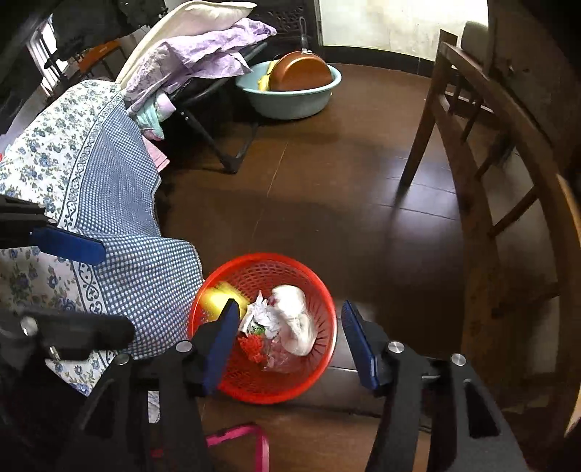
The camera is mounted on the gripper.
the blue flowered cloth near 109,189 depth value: 0.282 meters
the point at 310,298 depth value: 0.345 meters
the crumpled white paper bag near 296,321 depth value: 0.345 meters
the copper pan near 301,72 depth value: 0.573 meters
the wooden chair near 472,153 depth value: 0.195 meters
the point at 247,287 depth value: 0.375 meters
